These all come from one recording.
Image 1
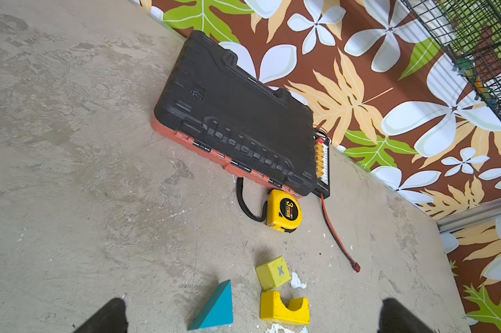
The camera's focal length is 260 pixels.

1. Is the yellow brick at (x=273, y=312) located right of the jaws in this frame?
yes
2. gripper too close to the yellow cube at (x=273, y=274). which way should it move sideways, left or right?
left
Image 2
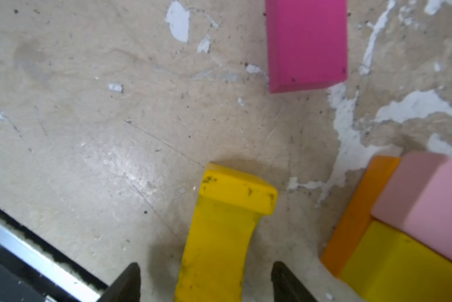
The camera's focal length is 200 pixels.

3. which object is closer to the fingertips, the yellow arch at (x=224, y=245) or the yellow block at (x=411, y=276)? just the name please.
yellow arch
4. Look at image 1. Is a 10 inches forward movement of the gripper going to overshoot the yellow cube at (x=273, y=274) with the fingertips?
yes
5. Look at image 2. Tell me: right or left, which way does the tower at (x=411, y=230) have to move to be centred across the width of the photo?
left
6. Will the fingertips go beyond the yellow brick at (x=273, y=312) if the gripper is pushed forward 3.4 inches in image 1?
no
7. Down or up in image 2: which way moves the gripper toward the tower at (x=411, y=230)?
up
